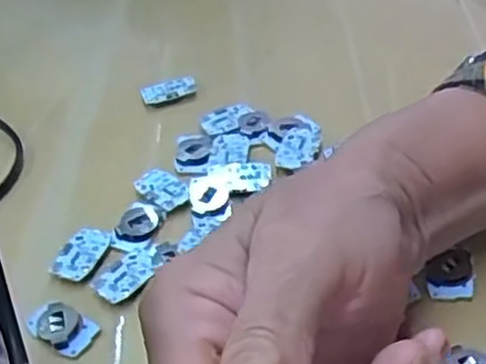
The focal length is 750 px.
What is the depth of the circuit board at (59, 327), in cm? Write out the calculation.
Endpoints: (34, 312), (89, 348)
True size ≈ 2.6 cm
Size in pixels = √((89 - 34)² + (348 - 312)²) = 66 px
Distance from the camera = focal length × true size / size in pixels = 750 × 2.6 / 66 = 29.5 cm
